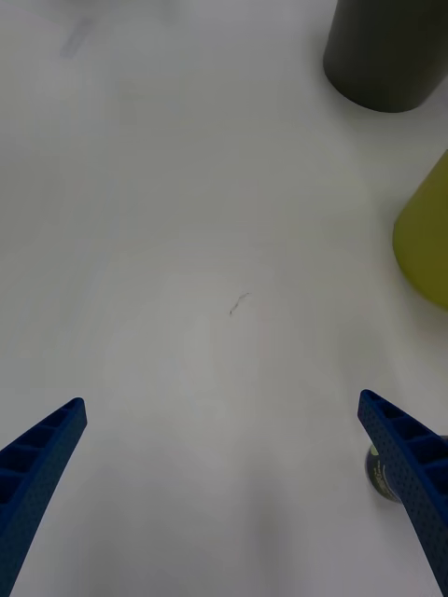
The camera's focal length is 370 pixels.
Query: Nearer to camera: pixel (35, 219), or pixel (298, 196)?
Result: pixel (35, 219)
Query: Nearer to camera: pixel (226, 500), or pixel (402, 266)?
Result: pixel (226, 500)
Query: Nearer to camera: pixel (22, 343), or pixel (390, 320)?
Result: pixel (22, 343)
Query: Quick one: depth of pixel (277, 309)? No need to be exact. Write numbers in words.
Result: thirty-six centimetres
